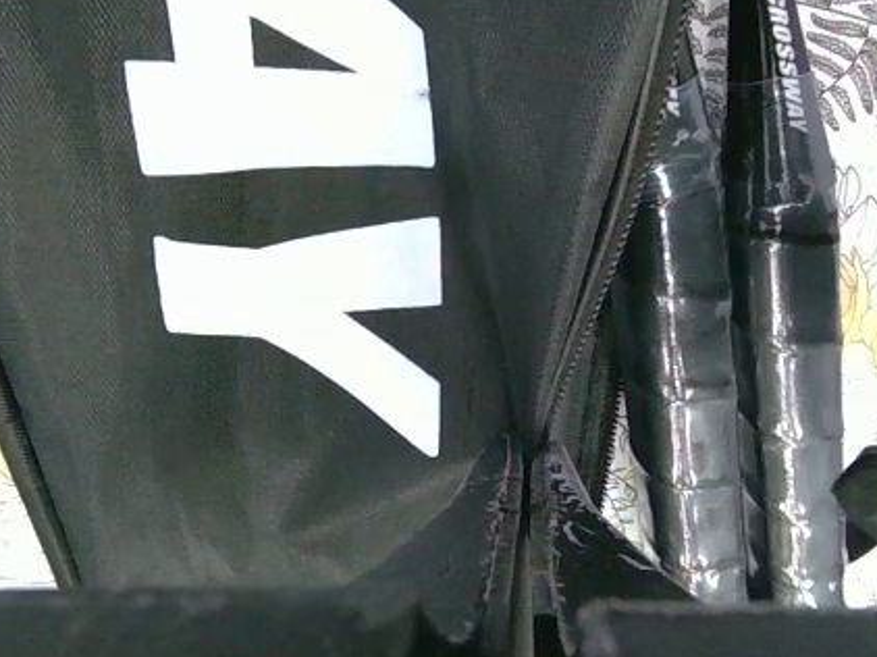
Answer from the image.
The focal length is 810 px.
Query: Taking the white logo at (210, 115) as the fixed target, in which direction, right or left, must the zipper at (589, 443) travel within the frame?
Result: left
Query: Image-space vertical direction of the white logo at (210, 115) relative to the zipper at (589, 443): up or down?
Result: up
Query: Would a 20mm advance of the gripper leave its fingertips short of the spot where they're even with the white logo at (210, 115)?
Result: yes
